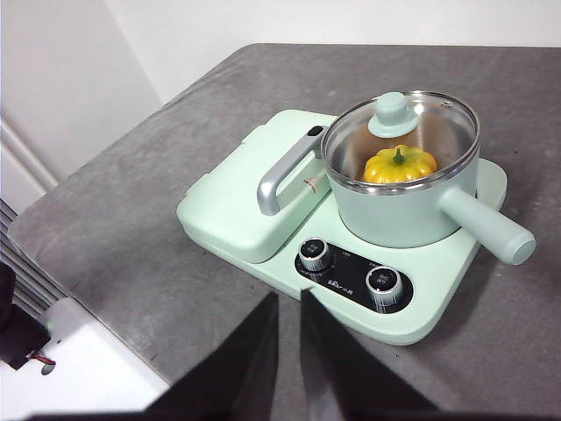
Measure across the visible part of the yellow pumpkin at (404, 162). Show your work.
True size ≈ 7.3 cm
Edges: (364, 168), (433, 158)
Size in pixels = √((433 - 364)² + (168 - 158)²) = 70 px
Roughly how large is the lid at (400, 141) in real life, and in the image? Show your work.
True size ≈ 15.3 cm
Edges: (325, 158), (479, 124)
Size in pixels = √((479 - 325)² + (158 - 124)²) = 158 px
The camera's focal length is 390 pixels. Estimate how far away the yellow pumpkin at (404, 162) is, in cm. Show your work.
Depth = focal length × true size / size in pixels = 390 × 7.3 / 70 = 40.7 cm
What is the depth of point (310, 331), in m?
0.097
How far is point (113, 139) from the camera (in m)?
1.574
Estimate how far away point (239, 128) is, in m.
0.809
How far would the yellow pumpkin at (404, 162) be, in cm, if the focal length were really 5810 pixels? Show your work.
Depth = focal length × true size / size in pixels = 5810 × 7.3 / 70 = 605.9 cm
